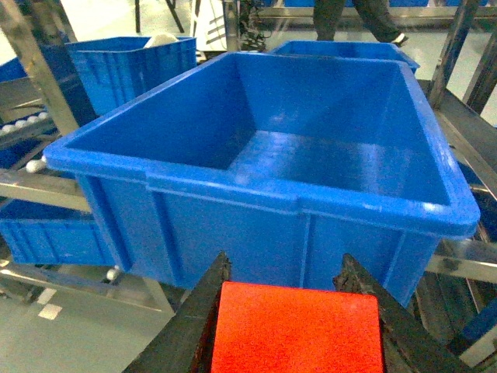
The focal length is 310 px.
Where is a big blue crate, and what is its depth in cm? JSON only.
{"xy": [264, 148], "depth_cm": 65.5}
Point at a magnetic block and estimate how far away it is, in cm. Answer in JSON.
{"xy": [299, 330], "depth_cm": 6.4}
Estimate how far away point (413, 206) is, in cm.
20.3
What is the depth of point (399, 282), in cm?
24.3
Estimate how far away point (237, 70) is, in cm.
65.6
